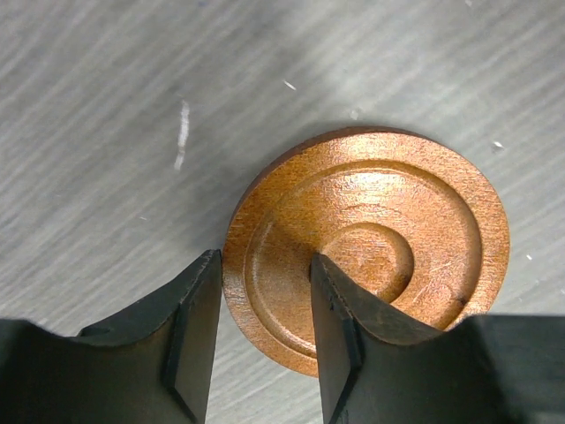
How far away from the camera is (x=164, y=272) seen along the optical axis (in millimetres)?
156

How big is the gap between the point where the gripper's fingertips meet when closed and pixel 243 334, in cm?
4.3

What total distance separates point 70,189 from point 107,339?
0.096 metres

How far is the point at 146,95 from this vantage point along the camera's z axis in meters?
0.128

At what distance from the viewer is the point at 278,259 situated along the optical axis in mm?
146

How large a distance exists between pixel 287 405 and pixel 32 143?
6.35 inches

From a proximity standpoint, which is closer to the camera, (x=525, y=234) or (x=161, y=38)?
(x=161, y=38)

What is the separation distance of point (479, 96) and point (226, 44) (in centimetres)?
8.8

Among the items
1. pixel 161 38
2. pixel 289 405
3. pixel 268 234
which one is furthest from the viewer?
pixel 289 405

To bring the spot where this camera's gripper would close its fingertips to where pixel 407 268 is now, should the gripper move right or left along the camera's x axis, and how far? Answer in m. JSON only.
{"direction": "right", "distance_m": 0.056}

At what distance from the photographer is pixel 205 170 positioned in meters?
0.139

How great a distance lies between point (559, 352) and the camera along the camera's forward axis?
0.108 feet

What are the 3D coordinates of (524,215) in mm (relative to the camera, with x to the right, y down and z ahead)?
(95, 2, 152)

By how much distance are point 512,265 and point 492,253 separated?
0.024 meters

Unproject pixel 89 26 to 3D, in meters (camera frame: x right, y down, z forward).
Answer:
(-0.062, -0.059, 0.119)

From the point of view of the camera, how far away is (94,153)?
0.135m

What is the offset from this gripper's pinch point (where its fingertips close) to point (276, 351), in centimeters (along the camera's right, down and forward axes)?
(0.5, 3.9, 0.8)

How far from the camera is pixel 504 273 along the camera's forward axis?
0.149 m

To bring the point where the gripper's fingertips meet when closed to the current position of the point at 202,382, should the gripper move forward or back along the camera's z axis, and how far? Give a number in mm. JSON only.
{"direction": "back", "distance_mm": 44}

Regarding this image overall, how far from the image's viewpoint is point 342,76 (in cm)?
12.8

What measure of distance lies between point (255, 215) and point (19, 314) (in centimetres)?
11.6

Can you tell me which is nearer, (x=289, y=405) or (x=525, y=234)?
(x=525, y=234)

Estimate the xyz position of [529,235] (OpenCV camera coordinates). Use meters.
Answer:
(0.099, 0.009, 0.155)

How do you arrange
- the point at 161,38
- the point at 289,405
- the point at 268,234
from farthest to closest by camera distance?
the point at 289,405 → the point at 268,234 → the point at 161,38

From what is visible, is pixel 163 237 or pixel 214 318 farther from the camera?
pixel 163 237

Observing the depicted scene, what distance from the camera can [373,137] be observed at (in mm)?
128
